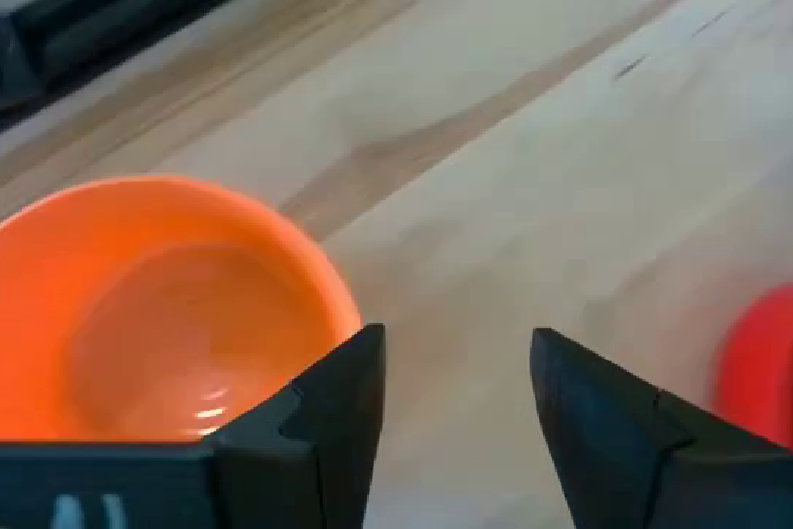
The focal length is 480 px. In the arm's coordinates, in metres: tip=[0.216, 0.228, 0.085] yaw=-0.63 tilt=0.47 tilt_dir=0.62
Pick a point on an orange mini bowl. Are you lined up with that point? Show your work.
Orange mini bowl: at (151, 301)
Where the gripper would land: (421, 337)
Gap right in the image ≈ -0.098 m
Gap up in the image ≈ 0.014 m
Image right, in the arm's axes = (cos(yaw), sin(yaw)) = (cos(-0.63), sin(-0.63)) = (0.808, -0.589)
Image up, in the arm's axes = (-sin(yaw), cos(yaw)) = (0.589, 0.808)
Move = gap right * image right + gap up * image up = -0.098 * (0.808, -0.589) + 0.014 * (0.589, 0.808) = (-0.071, 0.069) m
Goal = tip + move = (0.216, 0.228) + (-0.071, 0.069) = (0.145, 0.297) m
Length of the move = sqrt((-0.071)^2 + 0.069^2) = 0.099 m
Lined up (within 0.02 m)? 0.099 >= 0.02, so no
